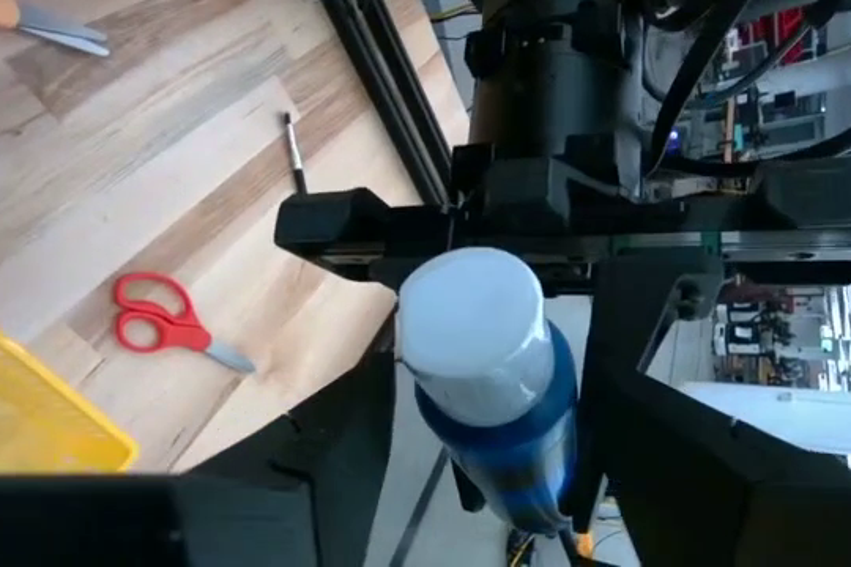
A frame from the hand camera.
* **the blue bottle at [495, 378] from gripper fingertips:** 23 mm.
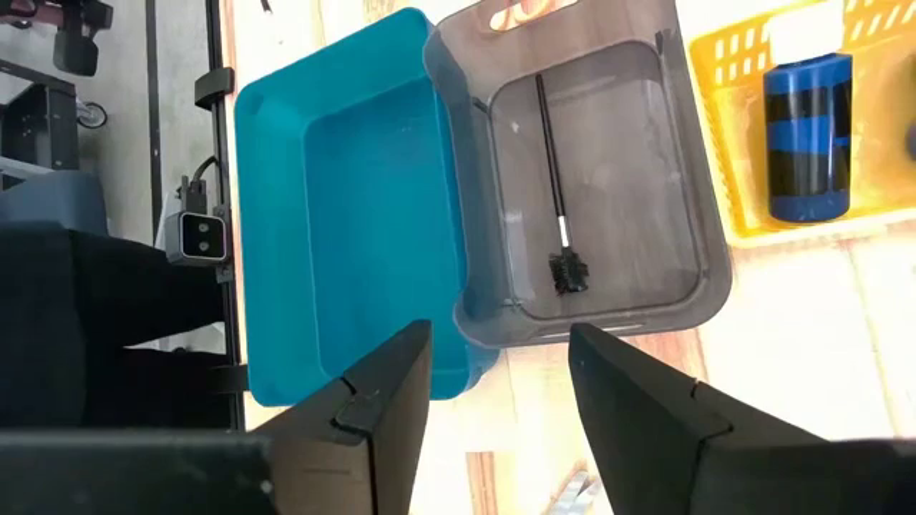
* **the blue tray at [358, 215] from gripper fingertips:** 311 mm.
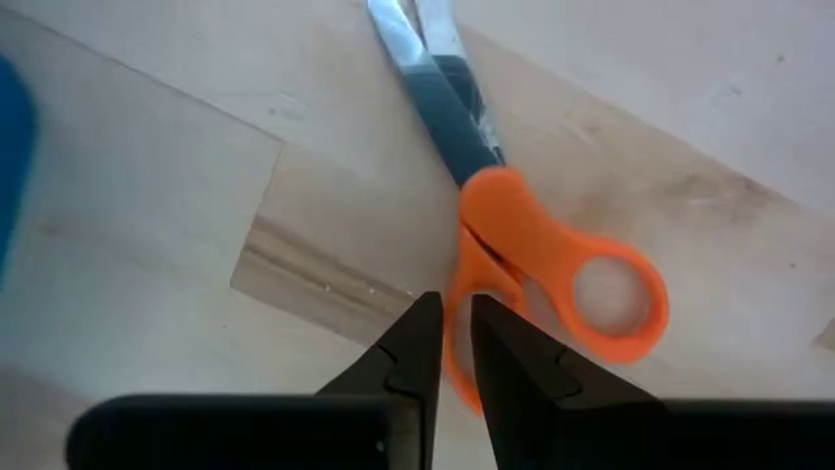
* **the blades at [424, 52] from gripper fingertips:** 63 mm.
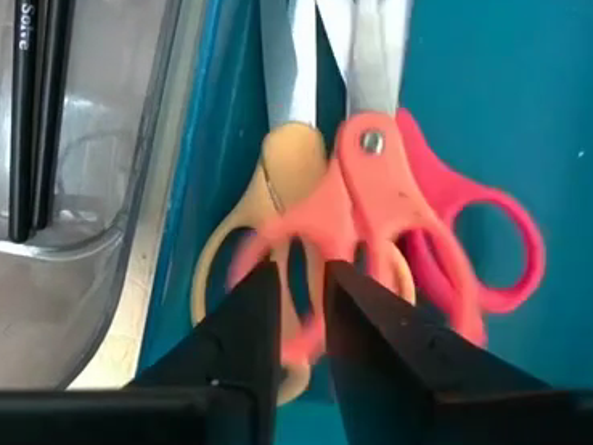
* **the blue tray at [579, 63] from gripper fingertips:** 120 mm.
